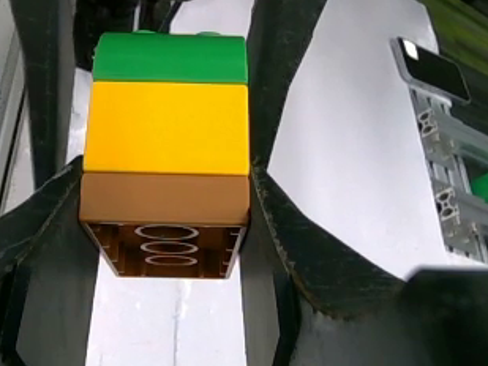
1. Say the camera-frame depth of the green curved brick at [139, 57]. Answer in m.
~0.130 metres
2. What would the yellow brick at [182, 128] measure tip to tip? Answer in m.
~0.031 metres
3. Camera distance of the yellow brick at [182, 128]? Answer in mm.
~122 millimetres
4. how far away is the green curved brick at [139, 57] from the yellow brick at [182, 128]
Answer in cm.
~1.9 centimetres
